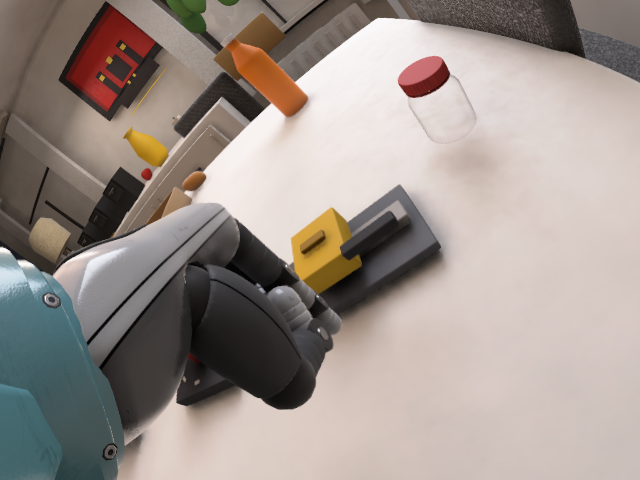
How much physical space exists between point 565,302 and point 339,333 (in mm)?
209

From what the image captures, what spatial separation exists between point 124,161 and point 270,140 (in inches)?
101.47

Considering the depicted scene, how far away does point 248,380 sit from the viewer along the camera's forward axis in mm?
85

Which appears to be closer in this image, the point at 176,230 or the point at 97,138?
the point at 176,230

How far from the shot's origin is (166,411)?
0.429m

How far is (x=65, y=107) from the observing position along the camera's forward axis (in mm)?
2014

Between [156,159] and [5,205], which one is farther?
[5,205]

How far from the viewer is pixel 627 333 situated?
12.2cm

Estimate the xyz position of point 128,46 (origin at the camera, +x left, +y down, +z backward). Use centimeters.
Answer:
(156.2, -157.9, -179.4)

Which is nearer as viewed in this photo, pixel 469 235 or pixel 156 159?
pixel 469 235

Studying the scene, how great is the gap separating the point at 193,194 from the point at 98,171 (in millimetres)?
2391

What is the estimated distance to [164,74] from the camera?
2.113 metres

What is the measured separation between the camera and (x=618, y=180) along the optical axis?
0.549 ft

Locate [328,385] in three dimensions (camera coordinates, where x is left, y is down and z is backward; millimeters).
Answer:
(-8, 139, -269)

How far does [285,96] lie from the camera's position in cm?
73.2

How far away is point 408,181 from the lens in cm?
34.7

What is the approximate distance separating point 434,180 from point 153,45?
2605mm

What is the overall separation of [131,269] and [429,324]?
0.231 meters

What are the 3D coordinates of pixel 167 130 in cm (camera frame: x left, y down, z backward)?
(140.6, -101.0, -245.2)

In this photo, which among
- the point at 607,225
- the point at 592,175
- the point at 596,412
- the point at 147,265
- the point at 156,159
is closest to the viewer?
the point at 147,265

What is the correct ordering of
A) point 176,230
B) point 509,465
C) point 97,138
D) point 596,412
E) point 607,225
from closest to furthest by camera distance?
point 176,230
point 596,412
point 509,465
point 607,225
point 97,138

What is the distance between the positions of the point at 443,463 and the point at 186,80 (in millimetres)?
2821

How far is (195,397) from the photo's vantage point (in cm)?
36.4
